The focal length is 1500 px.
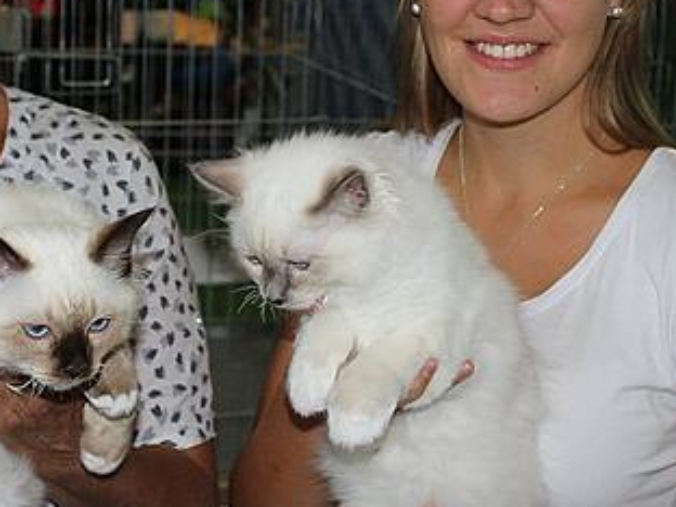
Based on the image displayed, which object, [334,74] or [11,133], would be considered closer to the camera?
[11,133]

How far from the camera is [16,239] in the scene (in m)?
1.34

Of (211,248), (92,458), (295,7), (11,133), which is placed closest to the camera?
(92,458)

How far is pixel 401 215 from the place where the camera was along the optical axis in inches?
56.8

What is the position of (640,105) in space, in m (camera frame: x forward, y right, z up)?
(1.49, 0.29, 0.14)

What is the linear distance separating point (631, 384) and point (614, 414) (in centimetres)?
3

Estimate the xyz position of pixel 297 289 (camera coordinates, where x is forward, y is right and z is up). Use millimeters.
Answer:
(1467, -39, -35)

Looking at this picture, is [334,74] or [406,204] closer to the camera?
[406,204]

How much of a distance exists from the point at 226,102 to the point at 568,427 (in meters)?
2.00

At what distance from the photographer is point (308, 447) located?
1.51m

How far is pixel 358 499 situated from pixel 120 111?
1833 millimetres

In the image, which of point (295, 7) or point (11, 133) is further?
point (295, 7)

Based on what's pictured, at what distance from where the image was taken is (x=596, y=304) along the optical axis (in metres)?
1.40

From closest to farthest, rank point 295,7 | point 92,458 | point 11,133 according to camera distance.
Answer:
point 92,458 → point 11,133 → point 295,7

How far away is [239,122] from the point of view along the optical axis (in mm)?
3120

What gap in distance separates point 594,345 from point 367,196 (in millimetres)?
250

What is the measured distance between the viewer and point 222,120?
310cm

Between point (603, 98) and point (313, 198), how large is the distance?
298 mm

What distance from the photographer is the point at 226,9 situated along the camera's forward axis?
125 inches

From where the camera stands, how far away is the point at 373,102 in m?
2.88

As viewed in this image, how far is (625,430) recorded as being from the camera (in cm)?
140

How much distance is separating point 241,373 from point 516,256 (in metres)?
1.57

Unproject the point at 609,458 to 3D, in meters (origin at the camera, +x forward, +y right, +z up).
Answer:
(1.42, 0.25, -0.19)
